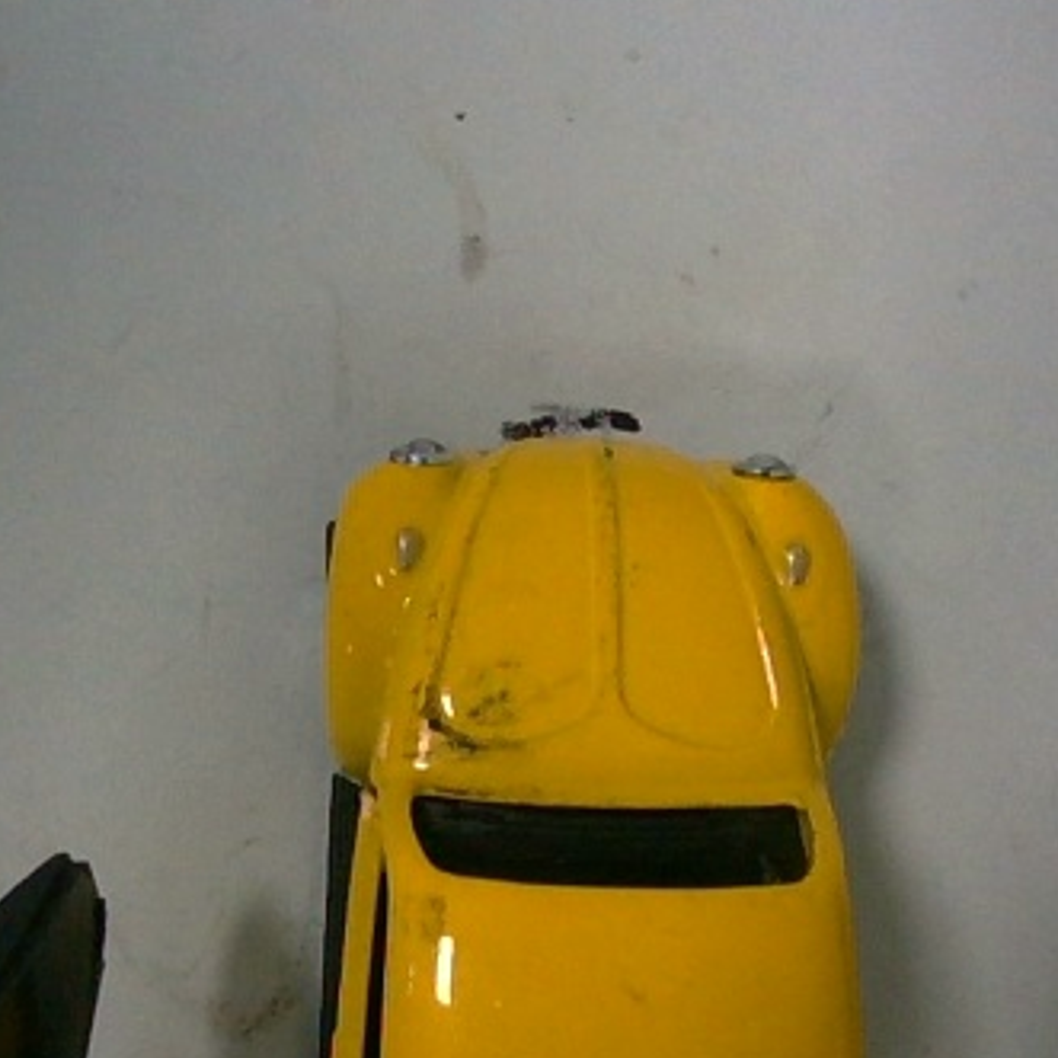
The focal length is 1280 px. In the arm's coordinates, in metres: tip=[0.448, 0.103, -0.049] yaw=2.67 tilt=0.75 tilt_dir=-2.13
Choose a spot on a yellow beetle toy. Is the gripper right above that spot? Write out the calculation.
Yellow beetle toy: pixel (596, 759)
Spot straight below the gripper: (551, 866)
Offset right in the picture ≈ 0.003 m
Offset up in the picture ≈ 0.007 m
Picture right, in the arm's axes = (cos(yaw), sin(yaw)) = (cos(2.67), sin(2.67)) = (-0.891, 0.454)
Picture up, in the arm's axes = (-sin(yaw), cos(yaw)) = (-0.454, -0.891)
Move = offset right * picture right + offset up * picture up = 0.003 * (-0.891, 0.454) + 0.007 * (-0.454, -0.891) = (-0.006, -0.005) m
Goal = tip + move = (0.448, 0.103) + (-0.006, -0.005) = (0.442, 0.098) m
Distance to move = sqrt((-0.006)^2 + (-0.005)^2) = 0.008 m
Lined up (within 0.02 m)? 0.008 < 0.02, so yes
